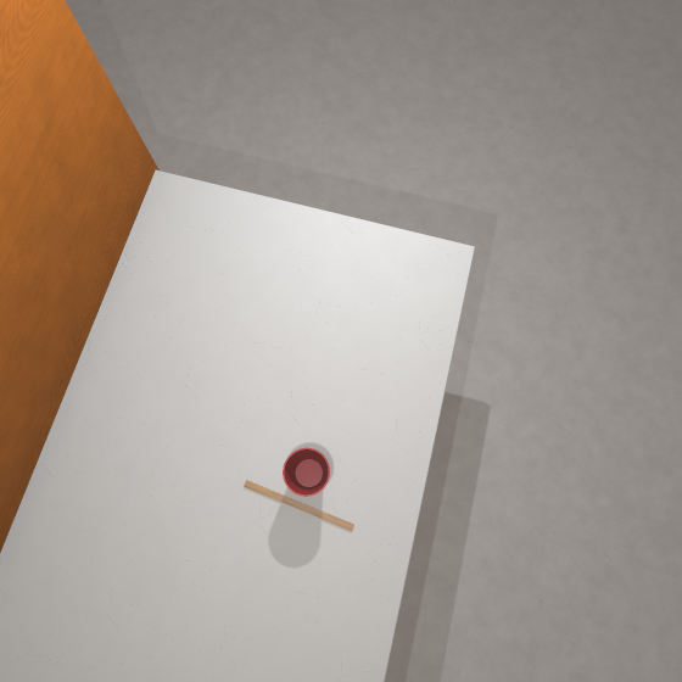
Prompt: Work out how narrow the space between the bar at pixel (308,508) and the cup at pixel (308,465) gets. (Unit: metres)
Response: 0.026

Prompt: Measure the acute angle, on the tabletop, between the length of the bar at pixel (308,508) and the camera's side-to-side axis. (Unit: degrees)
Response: 21

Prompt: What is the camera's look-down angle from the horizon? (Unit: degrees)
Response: 75

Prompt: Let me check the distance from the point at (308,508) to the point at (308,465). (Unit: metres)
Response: 0.078

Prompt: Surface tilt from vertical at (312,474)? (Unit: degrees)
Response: 90

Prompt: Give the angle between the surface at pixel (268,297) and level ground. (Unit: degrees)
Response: 0

